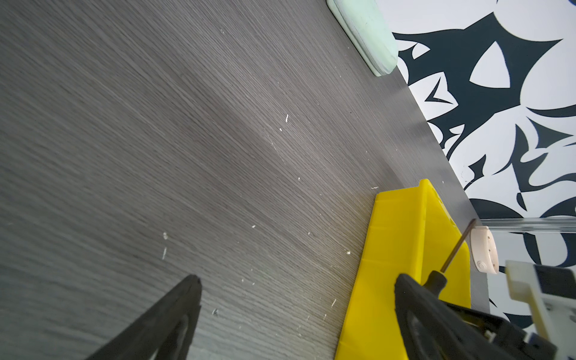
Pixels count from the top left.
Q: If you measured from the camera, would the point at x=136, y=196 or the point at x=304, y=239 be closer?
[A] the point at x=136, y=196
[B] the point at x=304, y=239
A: [A] the point at x=136, y=196
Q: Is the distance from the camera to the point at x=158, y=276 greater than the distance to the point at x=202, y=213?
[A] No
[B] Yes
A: [A] No
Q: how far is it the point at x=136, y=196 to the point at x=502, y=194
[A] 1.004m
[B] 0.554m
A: [A] 1.004m
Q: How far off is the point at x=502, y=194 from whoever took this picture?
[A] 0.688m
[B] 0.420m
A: [A] 0.688m
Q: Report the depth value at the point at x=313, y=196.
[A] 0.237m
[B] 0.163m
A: [A] 0.237m
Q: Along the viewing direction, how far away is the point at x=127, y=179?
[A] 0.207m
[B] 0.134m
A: [B] 0.134m
